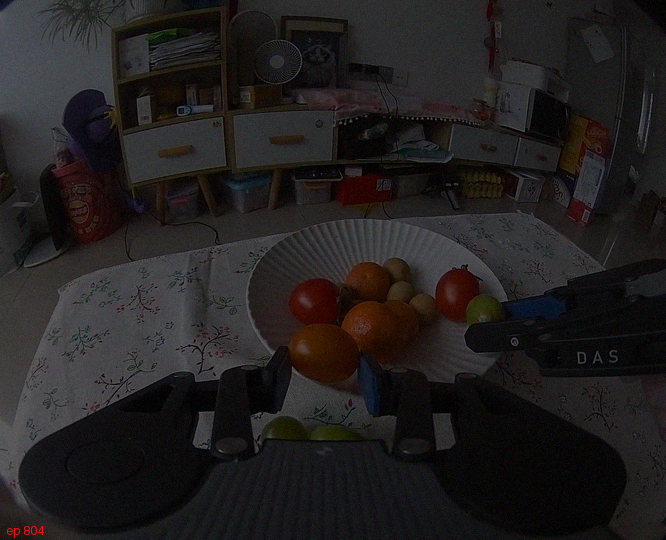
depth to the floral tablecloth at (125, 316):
10.2 inches
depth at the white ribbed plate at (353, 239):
12.2 inches
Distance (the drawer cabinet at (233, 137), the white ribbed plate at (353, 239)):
33.5 inches
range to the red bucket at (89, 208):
36.2 inches
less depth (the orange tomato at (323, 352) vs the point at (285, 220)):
The orange tomato at (323, 352)
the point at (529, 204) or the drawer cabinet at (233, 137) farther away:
The point at (529, 204)
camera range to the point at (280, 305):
9.2 inches
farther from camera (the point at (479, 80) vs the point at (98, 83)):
The point at (479, 80)
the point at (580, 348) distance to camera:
3.6 inches
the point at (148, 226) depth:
42.1 inches
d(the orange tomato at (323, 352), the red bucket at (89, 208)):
48.5 inches
